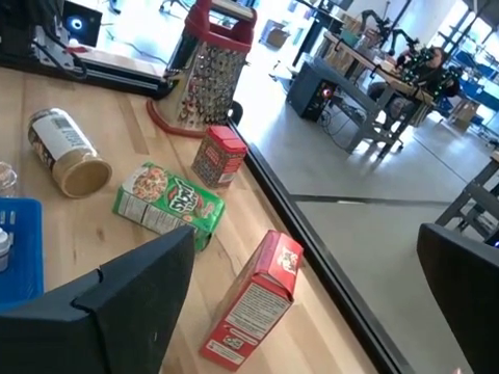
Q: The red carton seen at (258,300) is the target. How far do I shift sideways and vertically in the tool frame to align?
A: To center the red carton seen at (258,300) on the tool axis, the gripper moves 3.2 centimeters to the left and 13.7 centimeters down.
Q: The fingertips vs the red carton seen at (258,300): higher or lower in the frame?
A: The fingertips are higher in the frame.
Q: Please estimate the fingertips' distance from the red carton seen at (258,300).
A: Right now, the red carton seen at (258,300) is 19.6 centimeters from the gripper tips.
